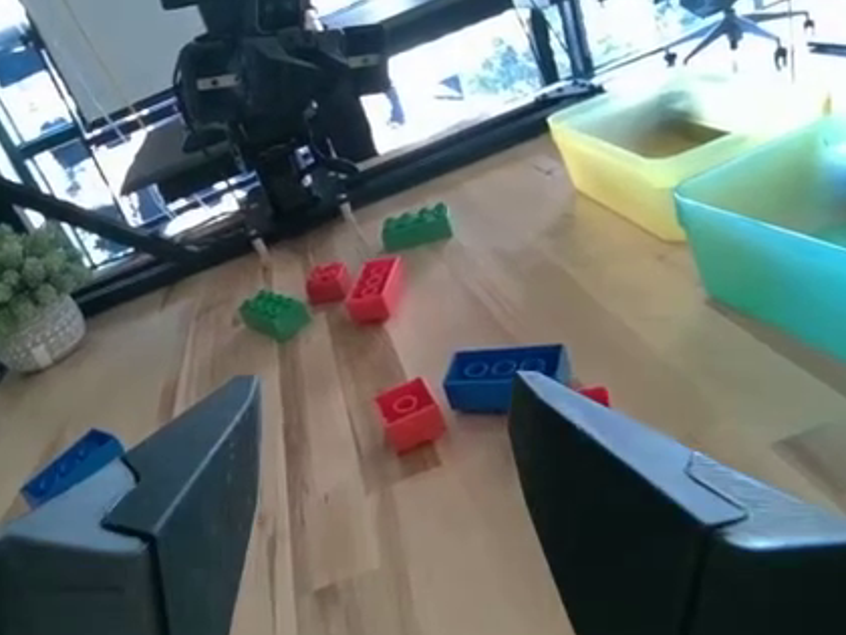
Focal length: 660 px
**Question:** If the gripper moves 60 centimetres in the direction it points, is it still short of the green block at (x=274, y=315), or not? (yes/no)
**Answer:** no

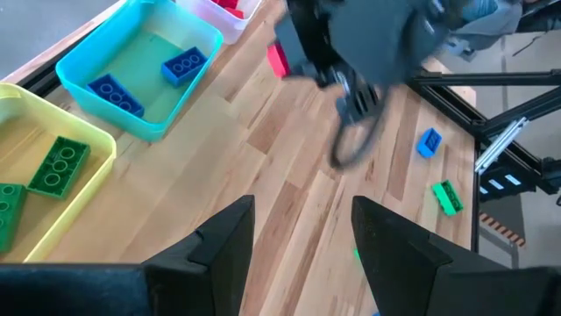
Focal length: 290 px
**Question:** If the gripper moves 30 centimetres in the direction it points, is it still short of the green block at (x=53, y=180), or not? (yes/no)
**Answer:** no

